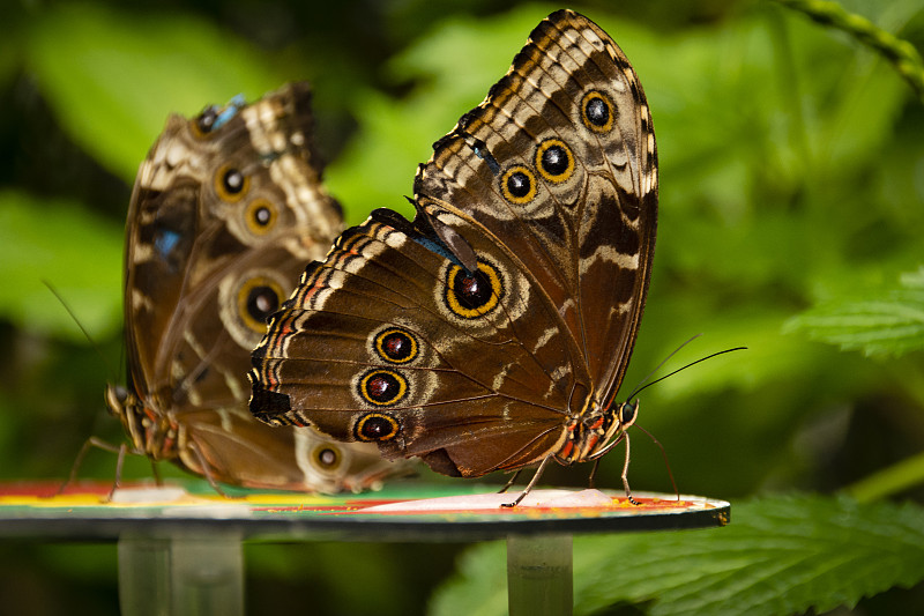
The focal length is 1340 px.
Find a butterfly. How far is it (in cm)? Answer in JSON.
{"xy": [489, 281], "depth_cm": 23.3}
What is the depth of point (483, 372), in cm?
23.4
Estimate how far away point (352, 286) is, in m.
0.232
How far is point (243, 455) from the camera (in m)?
0.262
